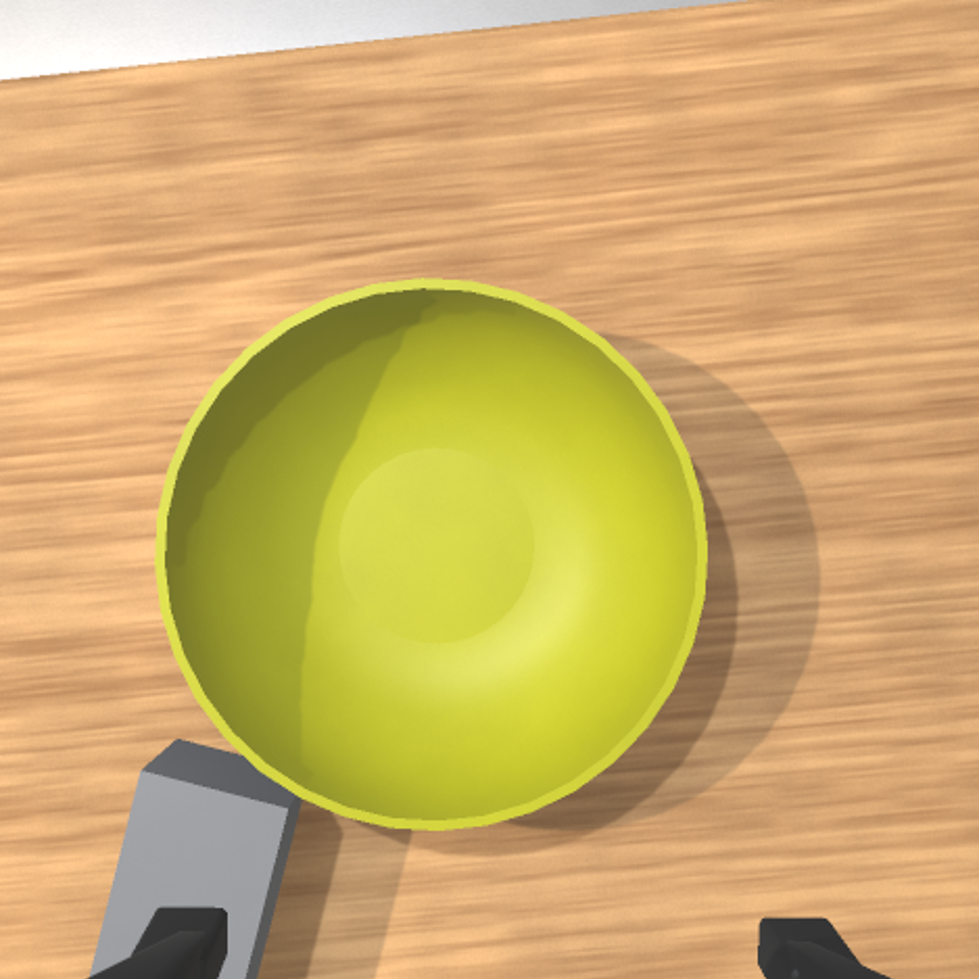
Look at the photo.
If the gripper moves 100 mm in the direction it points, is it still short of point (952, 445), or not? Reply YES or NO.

YES

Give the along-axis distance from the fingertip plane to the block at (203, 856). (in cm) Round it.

21 cm

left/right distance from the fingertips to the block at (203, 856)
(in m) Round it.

left 0.08 m

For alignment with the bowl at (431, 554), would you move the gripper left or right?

left

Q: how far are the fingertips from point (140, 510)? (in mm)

282 mm

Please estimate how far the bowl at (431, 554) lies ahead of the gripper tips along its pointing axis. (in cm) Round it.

25 cm

